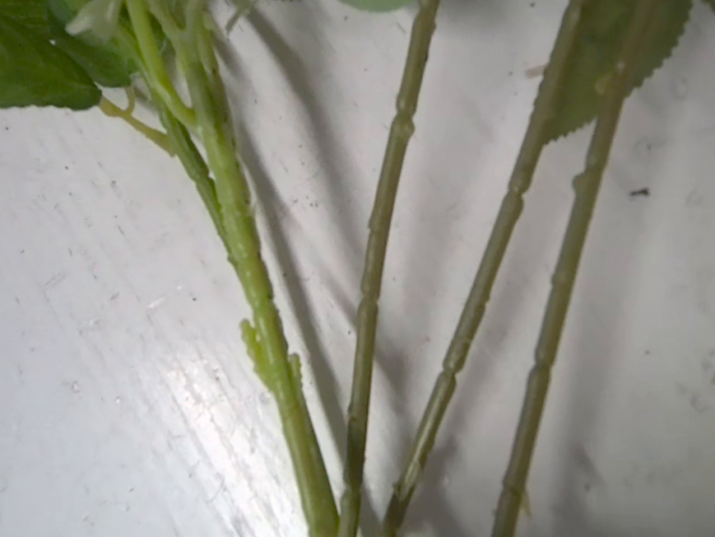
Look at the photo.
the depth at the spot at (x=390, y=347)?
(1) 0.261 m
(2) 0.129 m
2
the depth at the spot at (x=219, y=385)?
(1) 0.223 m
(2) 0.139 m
2
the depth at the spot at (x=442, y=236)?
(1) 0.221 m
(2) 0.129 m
2
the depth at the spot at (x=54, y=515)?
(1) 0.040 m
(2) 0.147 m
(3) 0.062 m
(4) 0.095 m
2
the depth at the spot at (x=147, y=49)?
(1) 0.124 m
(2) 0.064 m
1
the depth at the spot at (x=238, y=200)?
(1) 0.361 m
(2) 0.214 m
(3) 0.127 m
3
